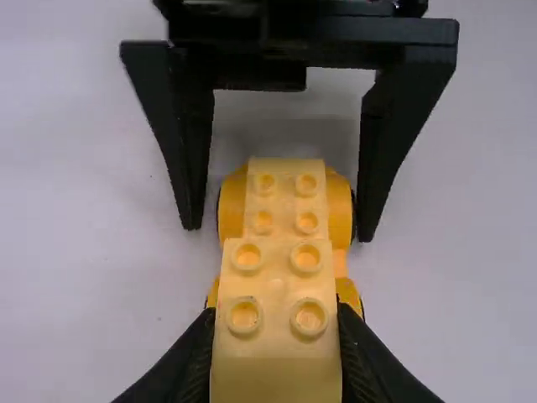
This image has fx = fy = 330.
how much distance between gripper fingers and the pale yellow block located at (277, 339)
Answer in metres. Format: JSON

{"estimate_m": 0.014}

